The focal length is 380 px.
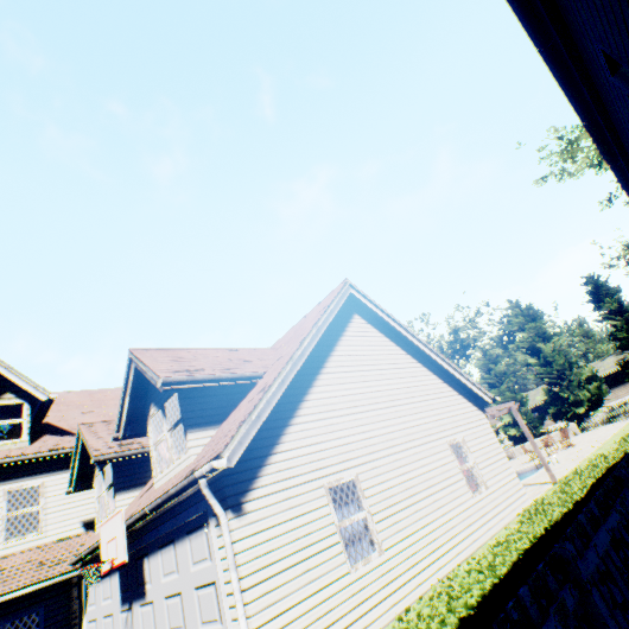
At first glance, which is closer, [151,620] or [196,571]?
[196,571]

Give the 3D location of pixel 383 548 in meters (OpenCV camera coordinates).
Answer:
(1.45, 4.78, 7.99)

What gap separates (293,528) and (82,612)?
9701 mm

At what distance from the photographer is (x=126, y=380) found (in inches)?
384

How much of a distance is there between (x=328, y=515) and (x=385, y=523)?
5.07 feet

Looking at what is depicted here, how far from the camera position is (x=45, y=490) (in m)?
13.5

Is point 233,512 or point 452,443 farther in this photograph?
point 452,443

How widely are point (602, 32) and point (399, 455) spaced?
353 inches

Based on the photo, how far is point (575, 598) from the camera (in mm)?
2890

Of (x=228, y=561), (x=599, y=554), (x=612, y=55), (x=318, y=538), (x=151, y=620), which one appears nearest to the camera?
(x=599, y=554)

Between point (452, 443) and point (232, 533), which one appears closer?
point (232, 533)

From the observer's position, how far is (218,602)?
6733 millimetres

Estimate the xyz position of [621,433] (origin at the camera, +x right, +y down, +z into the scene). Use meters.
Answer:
(17.48, 6.73, 21.09)

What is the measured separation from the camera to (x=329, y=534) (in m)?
7.44

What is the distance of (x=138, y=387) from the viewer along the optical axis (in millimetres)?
9989

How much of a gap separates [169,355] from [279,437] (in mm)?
3751

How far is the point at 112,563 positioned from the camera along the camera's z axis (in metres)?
9.15

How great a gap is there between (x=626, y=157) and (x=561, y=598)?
1021cm

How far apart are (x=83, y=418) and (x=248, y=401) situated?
484 inches

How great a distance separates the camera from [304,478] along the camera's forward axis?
7751 mm

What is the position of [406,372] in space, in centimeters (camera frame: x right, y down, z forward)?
(294, 179, 1197)

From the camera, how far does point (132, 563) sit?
31.9ft

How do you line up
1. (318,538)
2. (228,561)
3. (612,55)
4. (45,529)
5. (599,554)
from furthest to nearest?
(45,529)
(318,538)
(228,561)
(612,55)
(599,554)
